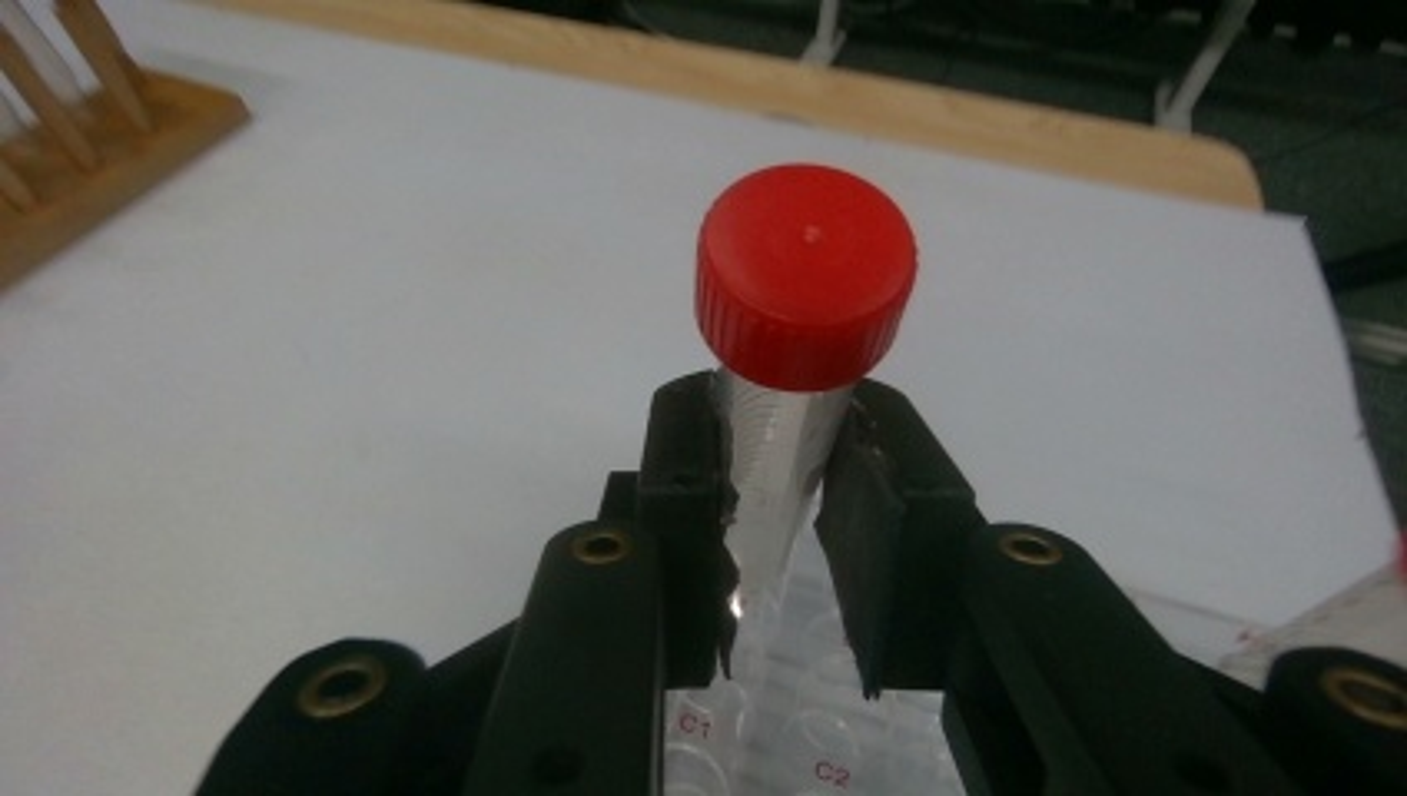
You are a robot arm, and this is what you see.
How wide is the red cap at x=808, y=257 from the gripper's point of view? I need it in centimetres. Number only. 1.9
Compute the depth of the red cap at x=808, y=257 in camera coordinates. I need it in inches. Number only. 2.5
